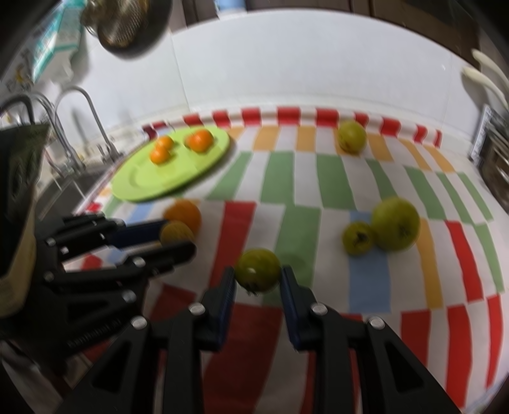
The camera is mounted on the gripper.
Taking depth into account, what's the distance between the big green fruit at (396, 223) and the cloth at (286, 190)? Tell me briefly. Roughly 0.129 m.
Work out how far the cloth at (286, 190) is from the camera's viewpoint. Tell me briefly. I'd estimate 0.226 m.
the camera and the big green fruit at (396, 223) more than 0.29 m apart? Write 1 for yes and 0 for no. 0
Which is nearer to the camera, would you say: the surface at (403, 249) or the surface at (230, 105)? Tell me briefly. Pretty sure it's the surface at (403, 249).
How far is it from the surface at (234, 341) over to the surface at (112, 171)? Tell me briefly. Roughly 0.428 m.
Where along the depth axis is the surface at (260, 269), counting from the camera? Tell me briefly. Looks like 0.109 m.
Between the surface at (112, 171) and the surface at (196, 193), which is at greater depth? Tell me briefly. The surface at (112, 171) is the farther one.
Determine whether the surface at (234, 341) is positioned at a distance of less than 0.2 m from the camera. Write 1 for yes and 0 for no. 1
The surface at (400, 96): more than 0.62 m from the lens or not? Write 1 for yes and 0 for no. 0
